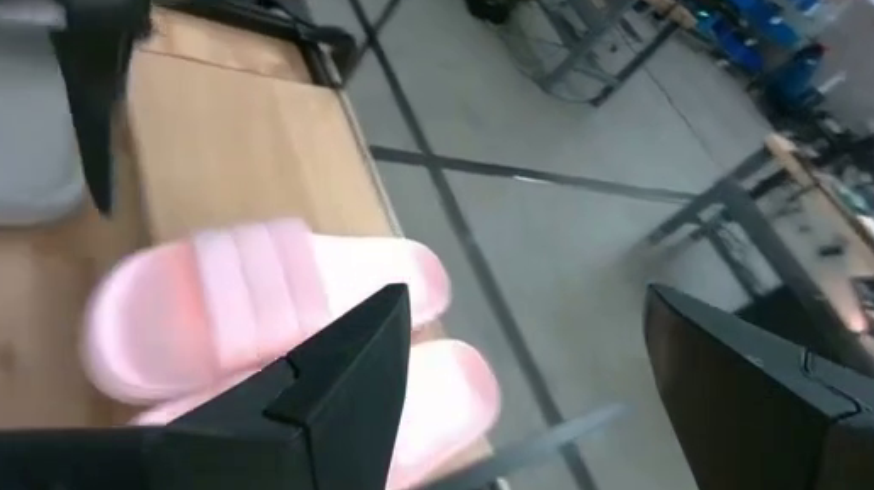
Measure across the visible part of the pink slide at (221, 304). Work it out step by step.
Real size ≈ 23.7 cm
Opposite edges: (84, 345), (425, 245)
Size in pixels = √((425 − 84)² + (345 − 245)²) = 355 px
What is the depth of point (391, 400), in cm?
9.1
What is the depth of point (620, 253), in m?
2.74
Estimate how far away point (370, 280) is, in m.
0.41
